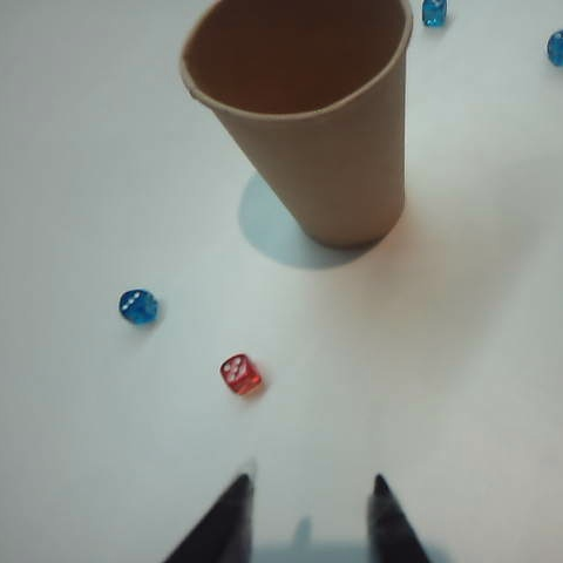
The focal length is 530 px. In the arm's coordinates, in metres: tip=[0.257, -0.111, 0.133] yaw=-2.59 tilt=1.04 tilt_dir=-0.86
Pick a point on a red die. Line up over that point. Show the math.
Red die: pixel (239, 375)
Where the gripper would land: (413, 541)
Error right in the picture ≈ -0.065 m
Error up in the picture ≈ 0.057 m
Picture right, in the arm's axes = (cos(yaw), sin(yaw)) = (cos(-2.59), sin(-2.59)) = (-0.852, -0.524)
Picture up, in the arm's axes = (-sin(yaw), cos(yaw)) = (0.524, -0.852)
Move = error right · picture right + error up · picture up = -0.065 · (-0.852, -0.524) + 0.057 · (0.524, -0.852) = (0.085, -0.015) m
Goal = tip + move = (0.257, -0.111) + (0.085, -0.015) = (0.342, -0.126) m
Length of the move = √(0.085² + (-0.015)²) = 0.086 m
Lined up before moving (within 0.02 m)? 0.086 ≥ 0.02, so no
